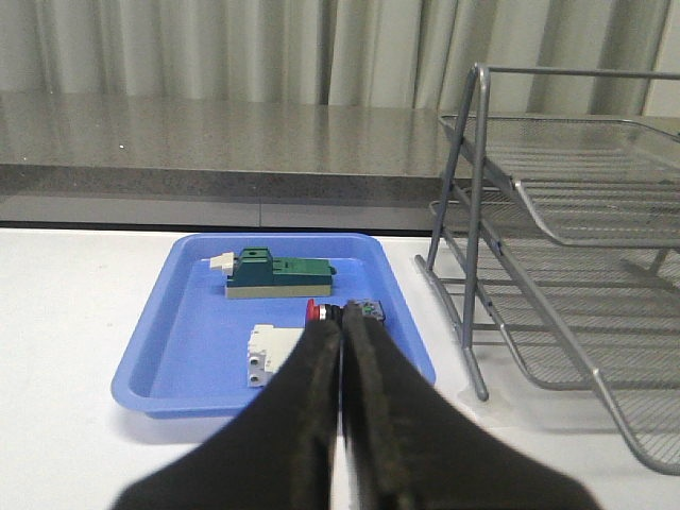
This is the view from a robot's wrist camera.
- Give the depth of the dark green block near (x=278, y=272) relative to the camera. I need it in m. Roughly is fine.
- 0.58 m
- what depth is the white block near (x=268, y=356) at
I need it in m. Roughly is fine.
- 0.43 m
- How far away does the blue plastic tray near (x=182, y=352) sit from the point where this was shot? I need it in m. Roughly is fine.
- 0.49 m
